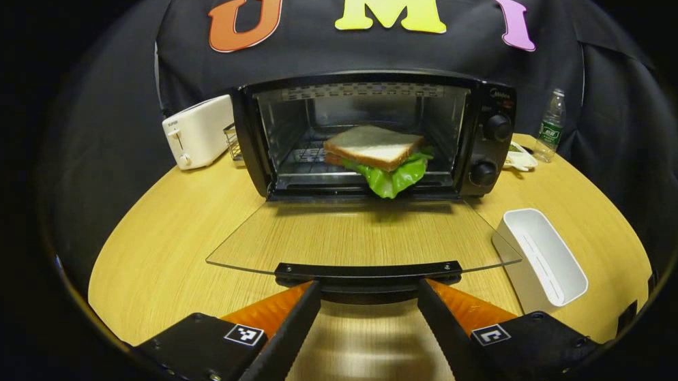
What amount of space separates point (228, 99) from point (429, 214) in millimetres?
561

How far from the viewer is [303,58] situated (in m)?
0.501

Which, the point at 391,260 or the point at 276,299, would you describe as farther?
the point at 391,260

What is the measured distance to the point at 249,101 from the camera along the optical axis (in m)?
0.215

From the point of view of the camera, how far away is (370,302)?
0.450 feet

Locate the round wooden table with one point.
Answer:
[164,234]

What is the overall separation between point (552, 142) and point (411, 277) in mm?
493

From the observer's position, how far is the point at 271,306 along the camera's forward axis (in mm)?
102

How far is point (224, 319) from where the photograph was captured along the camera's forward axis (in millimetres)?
81

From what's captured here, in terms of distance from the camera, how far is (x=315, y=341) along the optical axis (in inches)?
5.79

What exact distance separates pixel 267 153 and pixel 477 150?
25.8cm

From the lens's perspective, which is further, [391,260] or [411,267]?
[391,260]

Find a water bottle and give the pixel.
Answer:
[551, 125]

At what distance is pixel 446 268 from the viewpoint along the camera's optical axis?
0.132 m

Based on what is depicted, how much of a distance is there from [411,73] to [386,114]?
0.199 meters

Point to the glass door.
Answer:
(361,238)

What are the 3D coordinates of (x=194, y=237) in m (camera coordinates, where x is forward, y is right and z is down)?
(0.265, -0.220, 0.077)

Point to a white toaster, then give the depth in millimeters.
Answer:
(201,131), 390 millimeters

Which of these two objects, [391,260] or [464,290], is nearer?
[464,290]

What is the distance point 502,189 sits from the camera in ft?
0.922

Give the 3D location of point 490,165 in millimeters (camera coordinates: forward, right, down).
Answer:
(214, 180, -36)

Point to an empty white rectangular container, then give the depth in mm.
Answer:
[542, 258], 157 mm

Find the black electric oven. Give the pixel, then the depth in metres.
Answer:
(492,139), 0.192 metres
